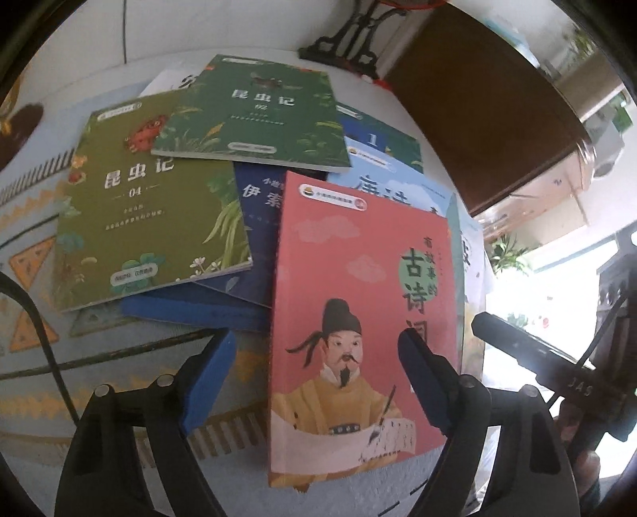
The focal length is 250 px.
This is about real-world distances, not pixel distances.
direct distance the spot at (270, 125)–the spot at (364, 362) - 20.9cm
distance camera to the spot at (474, 156) - 30.5cm
the spot at (370, 440) depth from viewpoint - 14.1cm
farther one between the spot at (270, 125) and the spot at (364, 362) - the spot at (270, 125)
